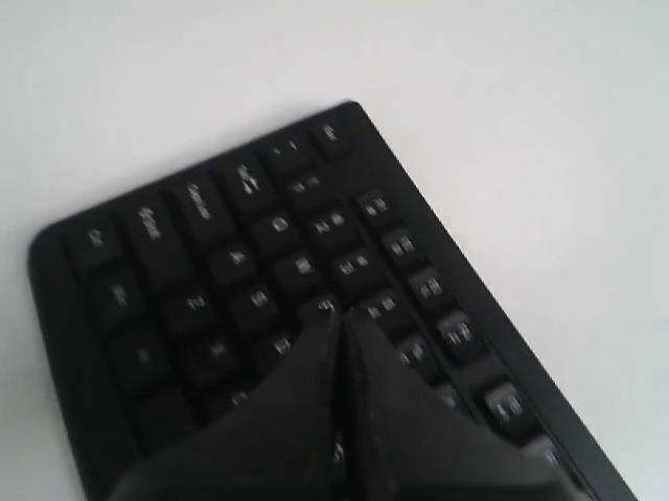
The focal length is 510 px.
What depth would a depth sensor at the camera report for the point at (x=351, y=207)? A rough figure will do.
Roughly 195 mm
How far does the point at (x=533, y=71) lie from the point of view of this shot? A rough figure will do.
Roughly 252 mm
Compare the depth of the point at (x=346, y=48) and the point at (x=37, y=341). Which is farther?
The point at (x=346, y=48)
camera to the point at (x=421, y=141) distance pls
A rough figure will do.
Roughly 232 mm
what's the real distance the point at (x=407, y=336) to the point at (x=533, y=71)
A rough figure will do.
Roughly 155 mm
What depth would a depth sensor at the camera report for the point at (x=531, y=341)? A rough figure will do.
Roughly 196 mm
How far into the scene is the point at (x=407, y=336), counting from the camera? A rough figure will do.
Roughly 175 mm
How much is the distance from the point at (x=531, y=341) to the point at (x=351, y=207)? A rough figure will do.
Roughly 85 mm
